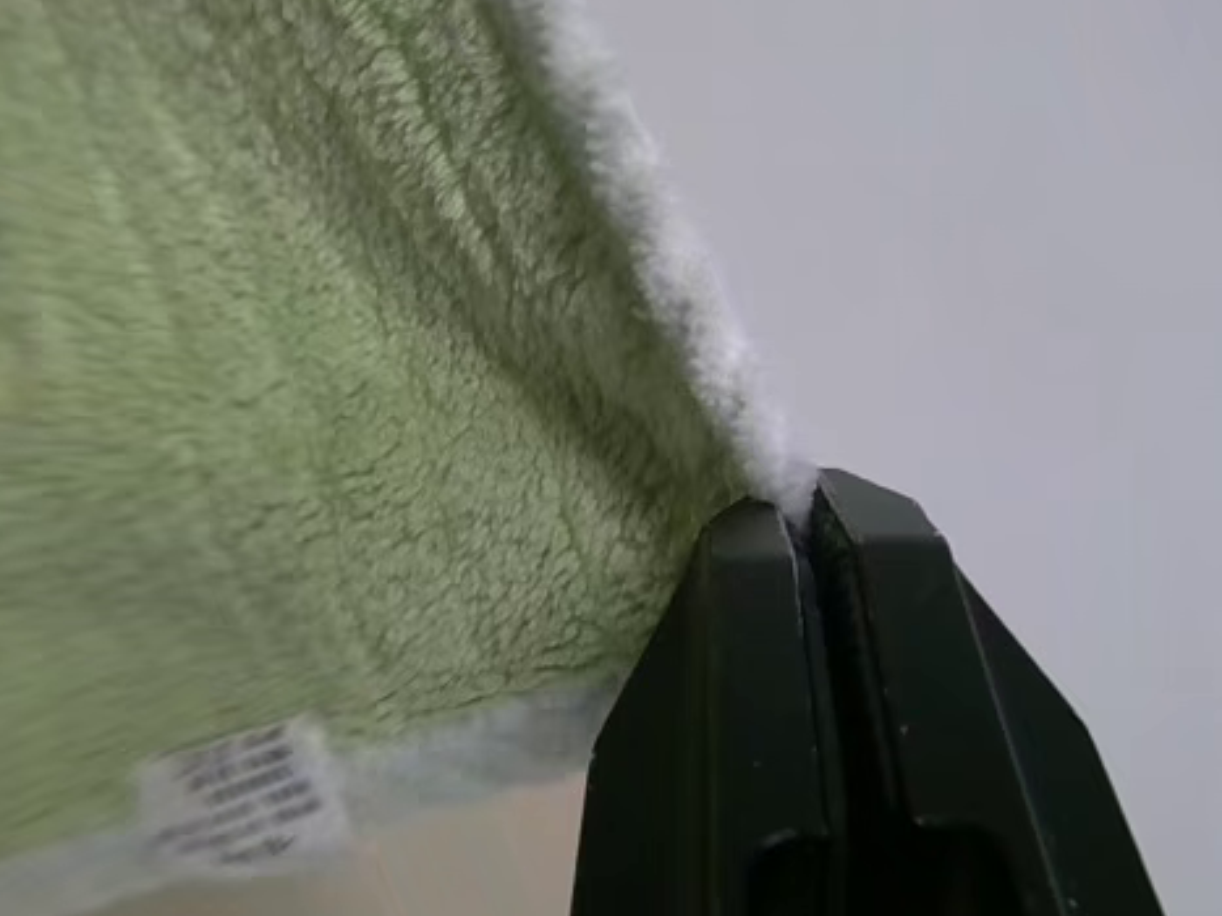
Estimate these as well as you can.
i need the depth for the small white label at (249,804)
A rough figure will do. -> ~0.11 meters
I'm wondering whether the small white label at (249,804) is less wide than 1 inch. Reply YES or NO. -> YES
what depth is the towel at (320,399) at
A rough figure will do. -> ~0.10 meters
